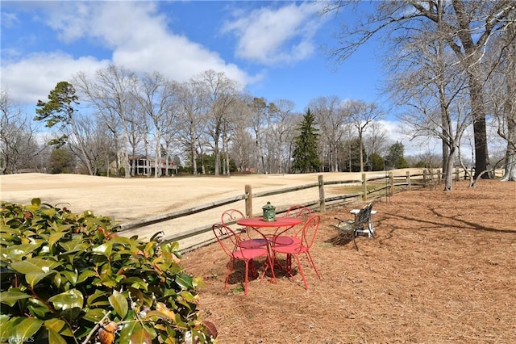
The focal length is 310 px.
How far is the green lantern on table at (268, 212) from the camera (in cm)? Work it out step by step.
Edge pixels: (268, 201), (268, 221)
True span ≈ 28.3 cm
Apparent span = 221 - 201 = 20 px
Distance = focal length · true span / apparent span = 310 · 28.3 / 20 = 438.6 cm
